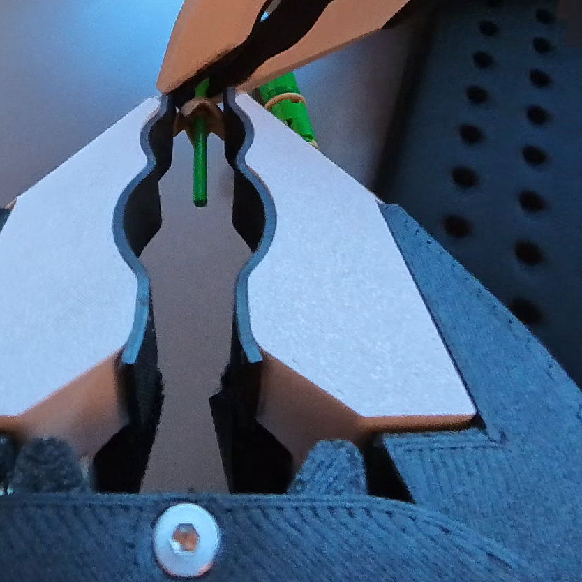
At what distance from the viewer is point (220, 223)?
8.18 inches

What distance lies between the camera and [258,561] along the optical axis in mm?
56

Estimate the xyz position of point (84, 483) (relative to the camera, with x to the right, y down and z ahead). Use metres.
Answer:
(-0.022, 0.019, 0.063)

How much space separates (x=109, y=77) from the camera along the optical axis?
0.22 m

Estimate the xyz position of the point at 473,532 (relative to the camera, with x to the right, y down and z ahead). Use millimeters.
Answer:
(16, 21, 65)

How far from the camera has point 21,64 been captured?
0.22 metres

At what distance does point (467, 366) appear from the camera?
78 mm

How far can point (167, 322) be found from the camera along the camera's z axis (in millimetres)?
191

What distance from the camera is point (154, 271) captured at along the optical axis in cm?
19.6

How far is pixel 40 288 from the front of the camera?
0.08 metres

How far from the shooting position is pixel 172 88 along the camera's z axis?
14.1cm
